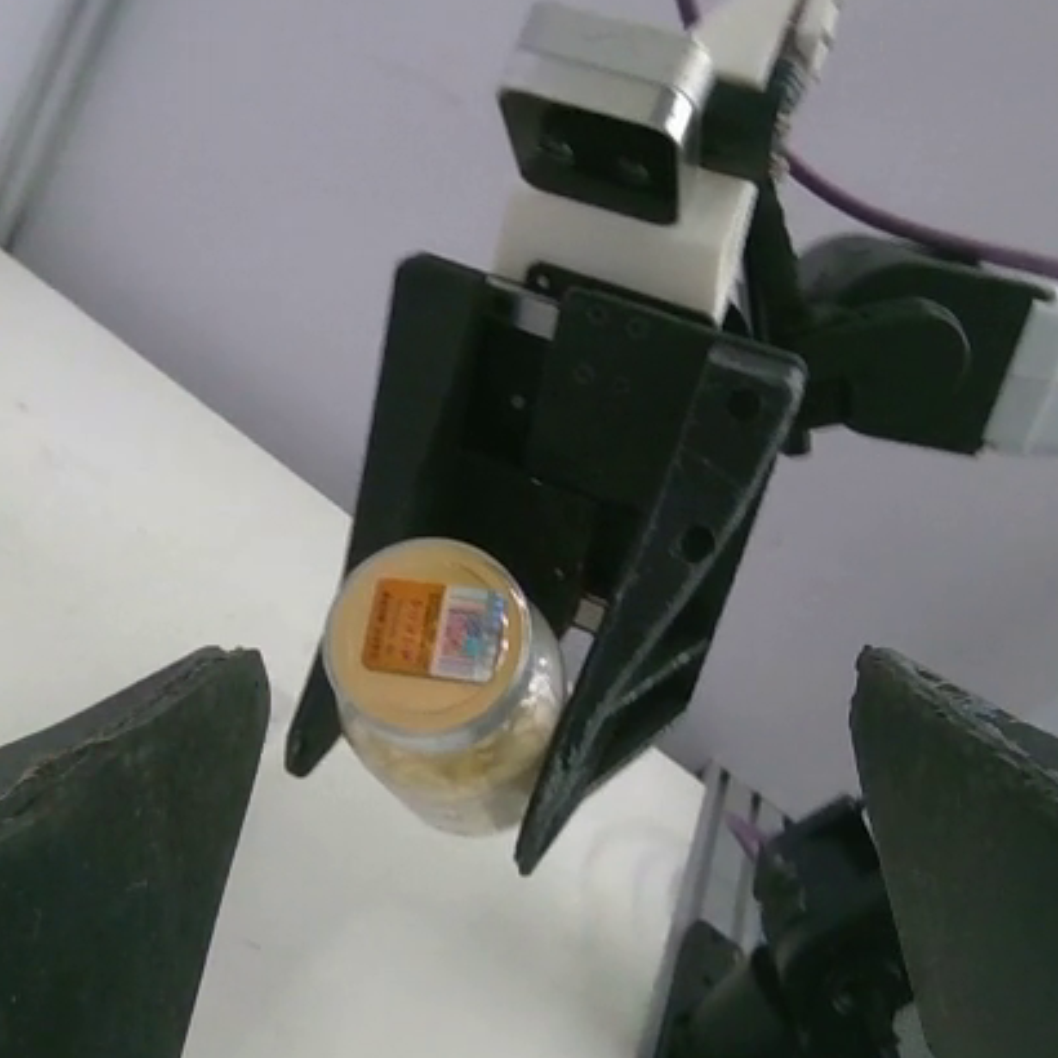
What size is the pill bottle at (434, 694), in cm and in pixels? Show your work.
Physical size ≈ 5.4 cm
Edge pixels: (398, 798), (483, 554)
Apparent size = √((483 - 398)² + (798 - 554)²) = 258 px
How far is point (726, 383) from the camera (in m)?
0.22
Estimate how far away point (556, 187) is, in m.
0.24
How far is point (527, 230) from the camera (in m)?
0.25
